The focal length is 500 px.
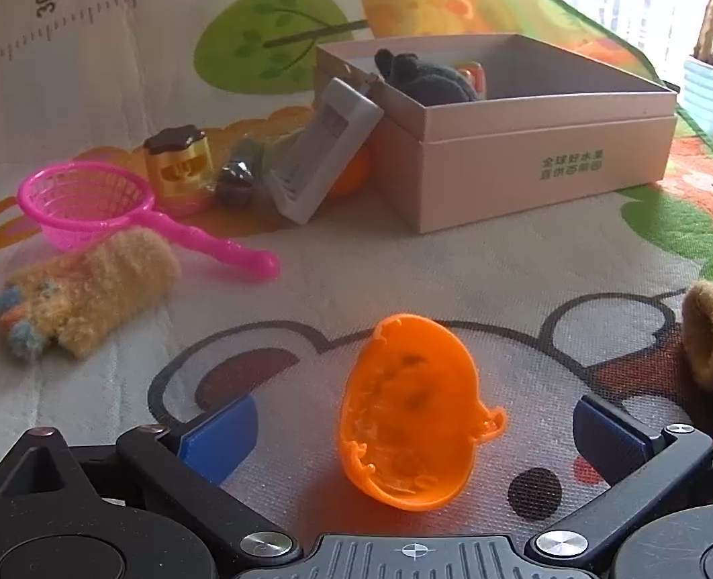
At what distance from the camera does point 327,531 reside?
13.8 centimetres

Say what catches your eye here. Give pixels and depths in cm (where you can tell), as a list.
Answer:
- pink cardboard box (546, 149): 25.4 cm
- grey ribbed plastic tray (320, 149): 26.1 cm
- pink mesh plastic scoop net (89, 198)
- glossy orange plastic half-shell mould (411, 411): 15.2 cm

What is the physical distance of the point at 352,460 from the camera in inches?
4.93

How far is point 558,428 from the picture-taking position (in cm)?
16.1

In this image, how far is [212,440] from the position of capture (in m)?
0.11

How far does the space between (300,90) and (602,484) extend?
1.412 ft

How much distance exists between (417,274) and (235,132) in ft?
0.80

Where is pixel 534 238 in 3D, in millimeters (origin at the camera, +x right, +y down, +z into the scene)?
(94, -27, 255)

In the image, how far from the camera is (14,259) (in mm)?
249

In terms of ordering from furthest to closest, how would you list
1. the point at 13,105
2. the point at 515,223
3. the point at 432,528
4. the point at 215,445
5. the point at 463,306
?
the point at 13,105 → the point at 515,223 → the point at 463,306 → the point at 432,528 → the point at 215,445

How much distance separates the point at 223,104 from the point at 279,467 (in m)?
0.38

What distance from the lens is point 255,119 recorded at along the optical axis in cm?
42.1

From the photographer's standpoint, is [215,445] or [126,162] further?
[126,162]

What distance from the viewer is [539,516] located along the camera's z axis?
13.6cm

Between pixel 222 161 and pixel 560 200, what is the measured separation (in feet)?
0.78

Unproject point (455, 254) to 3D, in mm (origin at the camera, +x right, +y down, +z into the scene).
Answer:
(49, -17, 247)

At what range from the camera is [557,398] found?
17.2cm

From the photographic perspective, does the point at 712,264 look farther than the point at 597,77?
No
